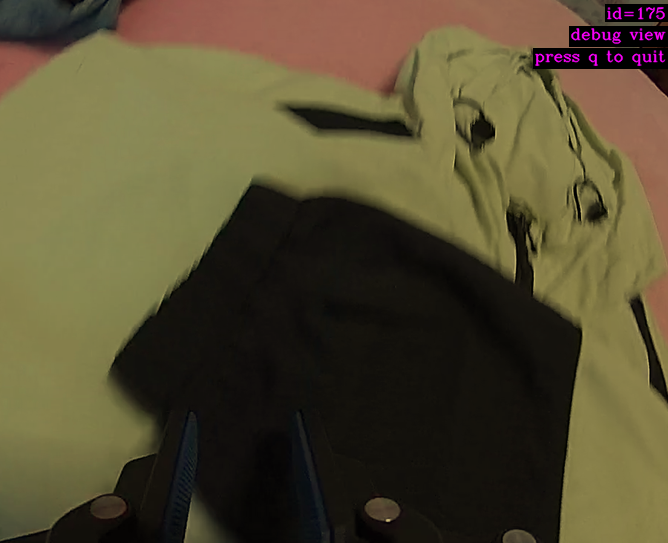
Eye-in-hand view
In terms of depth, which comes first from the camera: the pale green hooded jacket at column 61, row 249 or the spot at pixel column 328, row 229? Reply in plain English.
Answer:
Of the pale green hooded jacket at column 61, row 249 and the spot at pixel column 328, row 229, the one in front from the camera's view is the pale green hooded jacket at column 61, row 249.
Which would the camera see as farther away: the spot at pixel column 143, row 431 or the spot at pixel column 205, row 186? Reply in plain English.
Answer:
Of the pair the spot at pixel column 143, row 431 and the spot at pixel column 205, row 186, the one farther out is the spot at pixel column 205, row 186.
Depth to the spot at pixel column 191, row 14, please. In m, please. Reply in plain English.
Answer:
From the viewpoint of this photo, the spot at pixel column 191, row 14 is 0.286 m away.
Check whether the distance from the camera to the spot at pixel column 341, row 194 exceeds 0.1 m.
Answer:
yes
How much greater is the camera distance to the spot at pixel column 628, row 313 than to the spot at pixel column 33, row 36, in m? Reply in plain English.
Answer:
How much farther the spot at pixel column 628, row 313 is than the spot at pixel column 33, row 36 from the camera: 0.039 m.
